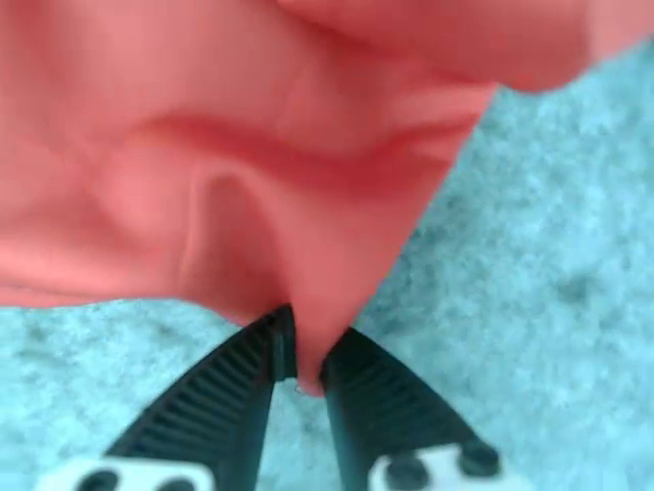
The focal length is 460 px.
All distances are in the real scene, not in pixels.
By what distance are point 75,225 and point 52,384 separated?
0.193 ft

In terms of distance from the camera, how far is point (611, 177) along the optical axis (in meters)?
0.128

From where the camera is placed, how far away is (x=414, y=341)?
0.140m

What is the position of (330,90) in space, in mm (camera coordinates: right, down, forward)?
(1, -40, 119)

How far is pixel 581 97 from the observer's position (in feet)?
0.404

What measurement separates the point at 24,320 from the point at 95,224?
0.154ft

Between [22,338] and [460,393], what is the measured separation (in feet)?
0.452

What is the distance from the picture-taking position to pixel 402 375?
0.333ft

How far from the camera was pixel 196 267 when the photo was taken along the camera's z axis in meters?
0.126

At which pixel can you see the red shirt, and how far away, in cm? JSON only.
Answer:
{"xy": [254, 152], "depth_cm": 11.9}

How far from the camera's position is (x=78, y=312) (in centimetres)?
14.2

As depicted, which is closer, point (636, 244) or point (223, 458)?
point (223, 458)

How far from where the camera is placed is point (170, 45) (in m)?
0.115

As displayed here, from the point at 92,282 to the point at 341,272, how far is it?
0.221ft

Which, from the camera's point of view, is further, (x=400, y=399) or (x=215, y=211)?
(x=215, y=211)

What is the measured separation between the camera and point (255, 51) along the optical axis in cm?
11.6

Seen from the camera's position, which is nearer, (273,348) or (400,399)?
(400,399)

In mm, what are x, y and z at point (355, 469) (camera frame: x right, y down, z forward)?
(5, 40, 84)
